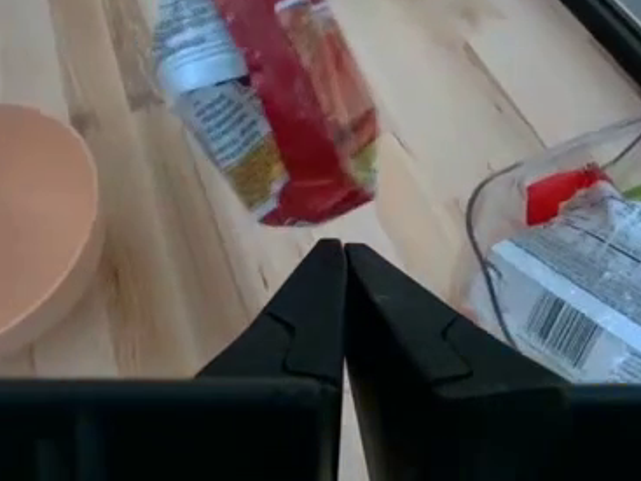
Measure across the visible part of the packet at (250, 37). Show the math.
Real size ≈ 4.2 cm
Opposite edges: (158, 63), (330, 15)
Size in pixels = √((330 − 158)² + (63 − 15)²) = 179 px
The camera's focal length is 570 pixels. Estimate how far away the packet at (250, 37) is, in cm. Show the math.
Depth = focal length × real size ÷ size in pixels = 570 × 4.2 ÷ 179 = 13.4 cm
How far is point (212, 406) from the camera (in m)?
0.034
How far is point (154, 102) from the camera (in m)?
0.419
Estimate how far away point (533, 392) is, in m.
0.039
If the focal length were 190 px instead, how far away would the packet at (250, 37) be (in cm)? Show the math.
Depth = focal length × real size ÷ size in pixels = 190 × 4.2 ÷ 179 = 4.5 cm
